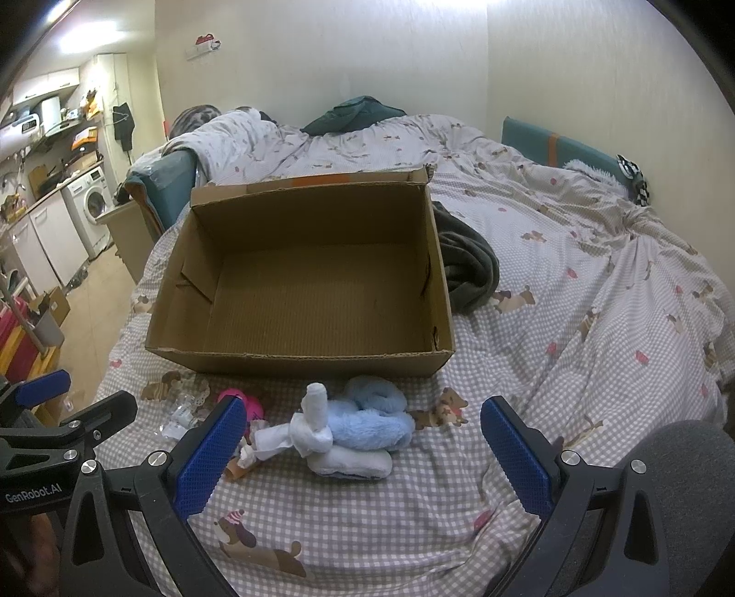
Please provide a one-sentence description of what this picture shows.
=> An open, empty cardboard box rests on bedding printed with dogs, with a few soft items in front of it, a two-jawed gripper in the foreground, and a washing machine in the background.
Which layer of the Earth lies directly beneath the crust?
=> The mantle
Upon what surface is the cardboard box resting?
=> A bed with patterned bedding
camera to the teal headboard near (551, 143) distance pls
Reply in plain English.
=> The depth is 89.8 centimeters.
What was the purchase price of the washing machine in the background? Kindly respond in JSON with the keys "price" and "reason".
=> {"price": null, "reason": "The purchase price cannot be determined from the photo."}
